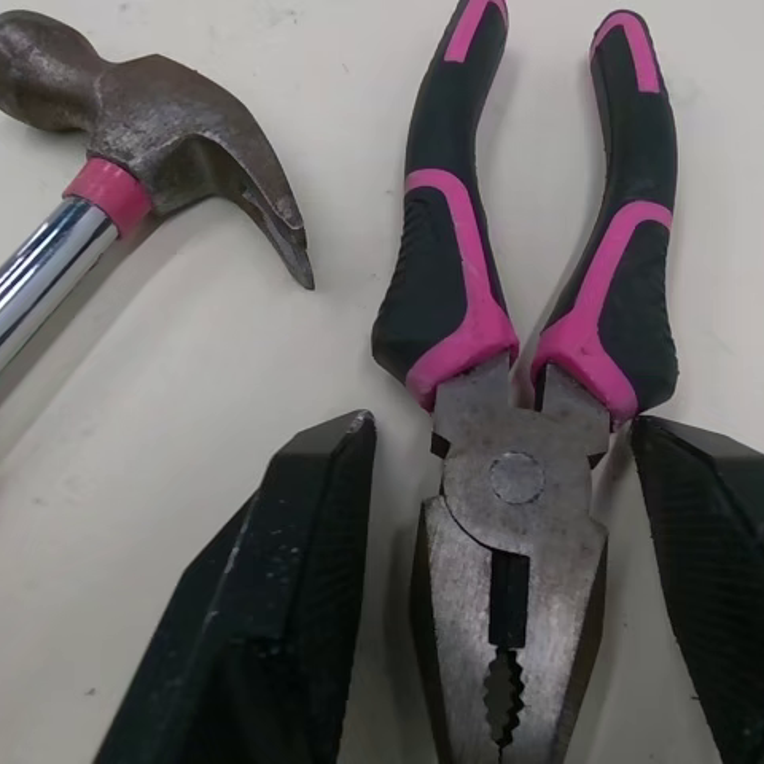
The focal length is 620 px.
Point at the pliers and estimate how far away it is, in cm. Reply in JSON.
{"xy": [505, 476], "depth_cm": 8.5}
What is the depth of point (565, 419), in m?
0.09
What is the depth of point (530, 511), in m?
0.08
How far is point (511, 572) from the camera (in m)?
0.08
